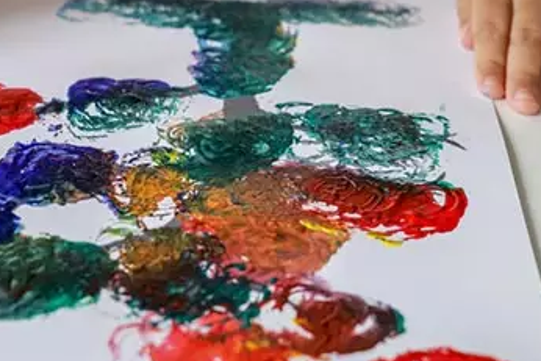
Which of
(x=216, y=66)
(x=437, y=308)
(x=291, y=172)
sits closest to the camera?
(x=437, y=308)

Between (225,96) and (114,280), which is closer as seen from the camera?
(114,280)

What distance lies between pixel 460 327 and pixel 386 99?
0.52 feet

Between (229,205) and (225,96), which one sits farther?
(225,96)

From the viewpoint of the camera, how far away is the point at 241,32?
1.79ft

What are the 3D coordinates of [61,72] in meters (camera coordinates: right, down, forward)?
(-0.10, -0.05, 0.51)

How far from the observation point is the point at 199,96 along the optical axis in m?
0.49

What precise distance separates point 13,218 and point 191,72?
0.13m

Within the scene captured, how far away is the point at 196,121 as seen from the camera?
47cm

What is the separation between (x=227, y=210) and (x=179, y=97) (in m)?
0.10

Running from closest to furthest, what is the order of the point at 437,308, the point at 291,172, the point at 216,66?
the point at 437,308 < the point at 291,172 < the point at 216,66

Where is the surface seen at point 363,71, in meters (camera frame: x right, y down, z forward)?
(0.04, -0.05, 0.51)

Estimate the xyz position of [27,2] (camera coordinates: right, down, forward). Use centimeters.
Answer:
(-13, -10, 58)

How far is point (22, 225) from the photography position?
401mm

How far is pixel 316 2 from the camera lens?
581 millimetres

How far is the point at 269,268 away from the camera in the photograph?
1.24ft

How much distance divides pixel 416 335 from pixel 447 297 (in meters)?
0.02

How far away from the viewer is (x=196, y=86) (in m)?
0.50

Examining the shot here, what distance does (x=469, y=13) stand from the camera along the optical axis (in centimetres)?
55

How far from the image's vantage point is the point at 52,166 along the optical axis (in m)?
0.44

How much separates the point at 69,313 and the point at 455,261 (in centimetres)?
13

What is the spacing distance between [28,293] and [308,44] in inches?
8.6

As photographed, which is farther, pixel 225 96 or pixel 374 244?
pixel 225 96
